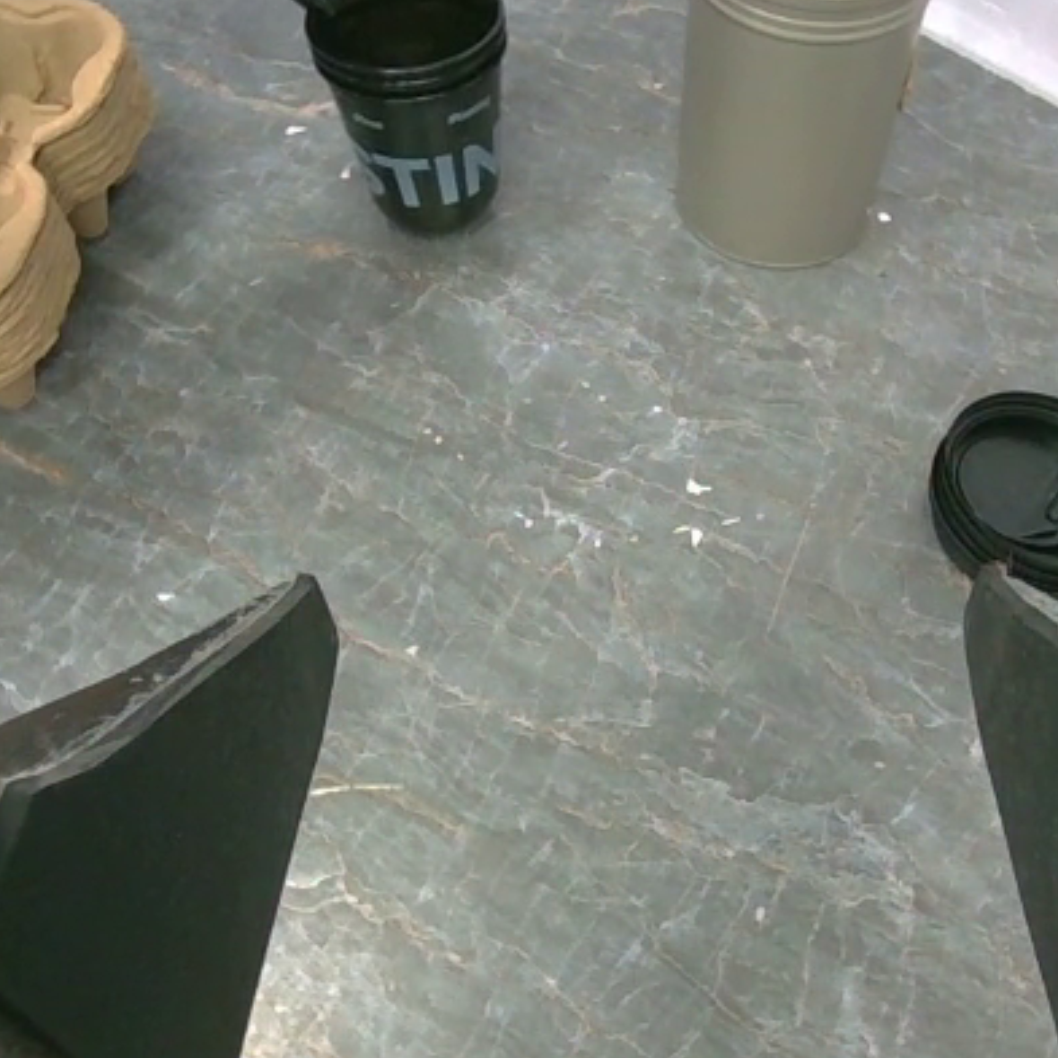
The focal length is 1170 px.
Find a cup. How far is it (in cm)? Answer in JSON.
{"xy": [429, 125], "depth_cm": 52.2}
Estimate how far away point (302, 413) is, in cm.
53.2
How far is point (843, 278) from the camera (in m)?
0.59
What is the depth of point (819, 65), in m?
0.50
